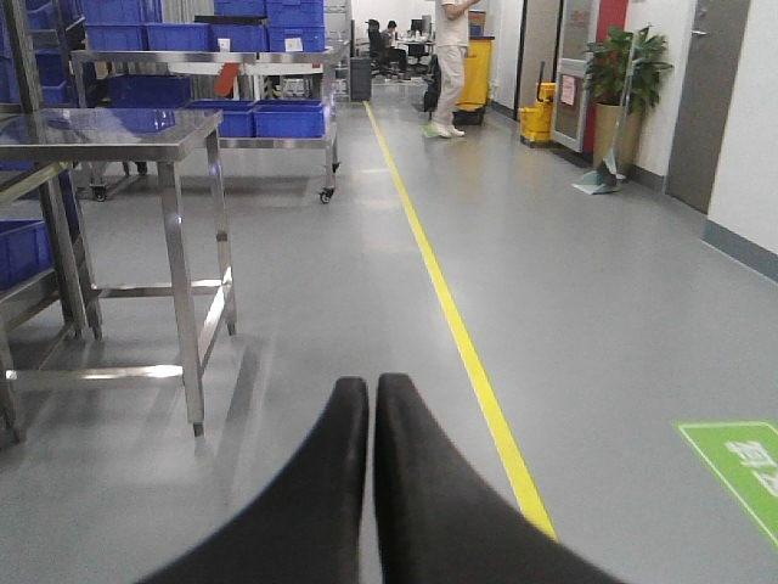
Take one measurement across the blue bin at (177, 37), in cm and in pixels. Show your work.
Physical span ≈ 35.6 cm
Opposite edges: (148, 37), (209, 37)
Span in pixels = 209 − 148 = 61 px
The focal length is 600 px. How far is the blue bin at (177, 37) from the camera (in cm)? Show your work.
Distance = focal length × physical span ÷ span in pixels = 600 × 35.6 ÷ 61 = 350.2 cm
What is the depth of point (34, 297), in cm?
189.7
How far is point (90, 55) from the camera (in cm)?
348.9
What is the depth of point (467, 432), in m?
1.65
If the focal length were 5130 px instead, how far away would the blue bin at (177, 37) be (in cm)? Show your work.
Distance = focal length × physical span ÷ span in pixels = 5130 × 35.6 ÷ 61 = 2993.9 cm
